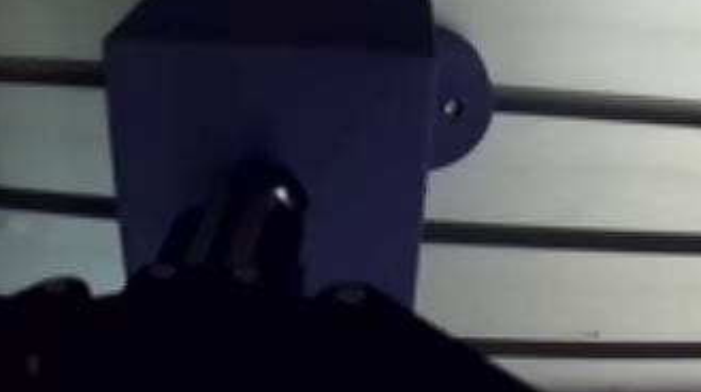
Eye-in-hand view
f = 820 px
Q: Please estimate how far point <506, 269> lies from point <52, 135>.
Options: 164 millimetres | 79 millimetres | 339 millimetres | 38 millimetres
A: 164 millimetres
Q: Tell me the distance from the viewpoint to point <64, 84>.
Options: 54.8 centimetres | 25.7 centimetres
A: 25.7 centimetres
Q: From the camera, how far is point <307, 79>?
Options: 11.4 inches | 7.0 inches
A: 7.0 inches
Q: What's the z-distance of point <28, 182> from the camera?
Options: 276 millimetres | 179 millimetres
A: 276 millimetres
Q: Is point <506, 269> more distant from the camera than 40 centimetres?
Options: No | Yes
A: No
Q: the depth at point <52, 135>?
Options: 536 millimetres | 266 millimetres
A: 266 millimetres
